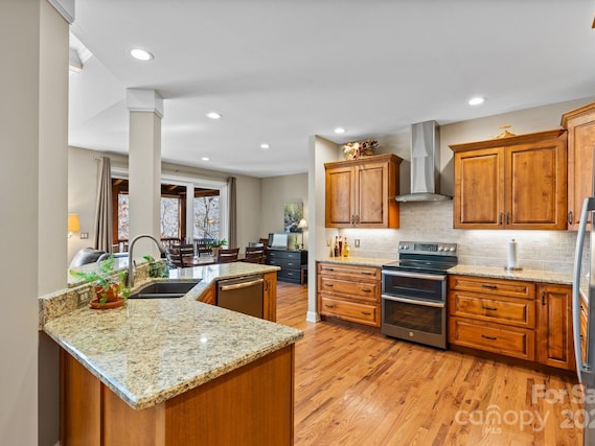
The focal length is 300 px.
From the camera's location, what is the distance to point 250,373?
1.13 meters

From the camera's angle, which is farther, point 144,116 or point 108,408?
point 144,116

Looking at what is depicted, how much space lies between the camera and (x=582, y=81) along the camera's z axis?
2.57m

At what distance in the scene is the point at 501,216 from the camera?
3072mm

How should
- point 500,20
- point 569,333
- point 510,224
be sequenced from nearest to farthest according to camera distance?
1. point 500,20
2. point 569,333
3. point 510,224

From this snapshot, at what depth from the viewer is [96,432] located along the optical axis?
122 centimetres

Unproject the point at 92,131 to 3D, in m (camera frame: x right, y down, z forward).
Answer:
(-2.85, -1.28, 4.27)

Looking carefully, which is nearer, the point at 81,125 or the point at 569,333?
the point at 569,333

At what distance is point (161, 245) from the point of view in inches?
89.2

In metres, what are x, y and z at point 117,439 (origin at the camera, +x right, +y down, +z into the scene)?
(-0.64, 0.77, 1.09)

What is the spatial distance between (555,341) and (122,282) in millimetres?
3554

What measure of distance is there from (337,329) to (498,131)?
3067mm

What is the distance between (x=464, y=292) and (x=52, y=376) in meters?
3.34

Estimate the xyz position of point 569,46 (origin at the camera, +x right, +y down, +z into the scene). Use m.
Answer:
(1.90, -1.23, 2.04)

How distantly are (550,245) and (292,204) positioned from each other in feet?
17.8

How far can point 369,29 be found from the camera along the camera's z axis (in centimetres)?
192

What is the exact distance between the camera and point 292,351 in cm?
132

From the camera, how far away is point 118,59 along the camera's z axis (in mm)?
2311

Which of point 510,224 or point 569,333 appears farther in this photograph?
point 510,224

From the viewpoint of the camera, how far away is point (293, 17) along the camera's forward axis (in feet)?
5.96

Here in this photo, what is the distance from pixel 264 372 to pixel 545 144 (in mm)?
3306

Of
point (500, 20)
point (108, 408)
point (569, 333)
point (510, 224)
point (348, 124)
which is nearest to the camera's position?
point (108, 408)

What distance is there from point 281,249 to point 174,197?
2835 millimetres
